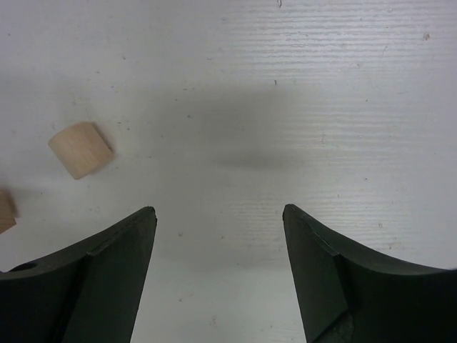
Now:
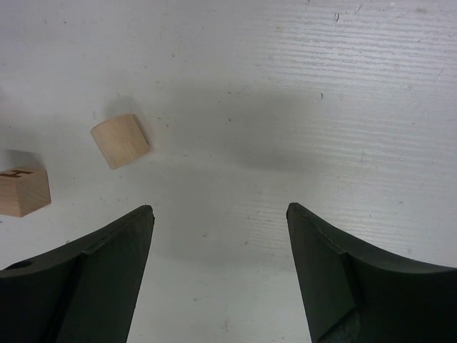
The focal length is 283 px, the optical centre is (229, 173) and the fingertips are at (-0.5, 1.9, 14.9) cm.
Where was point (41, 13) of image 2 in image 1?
out of view
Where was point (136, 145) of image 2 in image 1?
[96, 152]
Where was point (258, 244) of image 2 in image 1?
[234, 237]
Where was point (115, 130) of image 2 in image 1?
[72, 139]
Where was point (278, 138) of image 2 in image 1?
[240, 130]
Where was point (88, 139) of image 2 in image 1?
[46, 151]
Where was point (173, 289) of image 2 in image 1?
[156, 291]
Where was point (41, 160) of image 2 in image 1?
[3, 179]
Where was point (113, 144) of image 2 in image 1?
[72, 154]
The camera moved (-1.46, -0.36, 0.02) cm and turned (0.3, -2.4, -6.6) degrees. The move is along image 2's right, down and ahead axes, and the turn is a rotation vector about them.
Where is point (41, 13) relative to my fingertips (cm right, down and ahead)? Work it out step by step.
Match in image 1: out of view, so can't triangulate
Estimated depth ≈ 19.2 cm
Right of the camera ≈ -13.0 cm
Down from the camera ≈ -11.0 cm
Offset = (right, down, depth) - fingertips = (-13.0, -11.0, 19.2) - (-0.5, 1.9, 14.9) = (-12.5, -12.9, 4.3) cm
Between the fingers? no
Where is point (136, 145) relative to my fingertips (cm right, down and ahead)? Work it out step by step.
Match in image 1: (96, 152)
Lens distortion: small
Corrected for the turn = (96, 152) rotated by (-0.3, 2.4, 6.6) degrees = (113, 140)
Shift in x = 113 - 136 = -23 px
Pixels from centre = 113 - 229 = -116 px
Depth = (focal length × move right - pixels from centre × move ahead) / shift = (283 × (-1.46) - (-116) × 0.02) / (-23) = (-413.18 - (-2.32)) / (-23) = -410.86 / (-23) = 17.9 cm
Right of the camera = (x - centre x) × depth / focal length = (136 - 229) × 17.9 / 283 = -5.9 cm
Down from the camera = (y - centre y) × depth / focal length = (145 - 173) × 17.9 / 283 = -1.8 cm
Offset = (right, down, depth) - fingertips = (-5.9, -1.8, 17.9) - (-0.5, 1.9, 14.9) = (-5.4, -3.7, 3.0) cm
Between the fingers? no
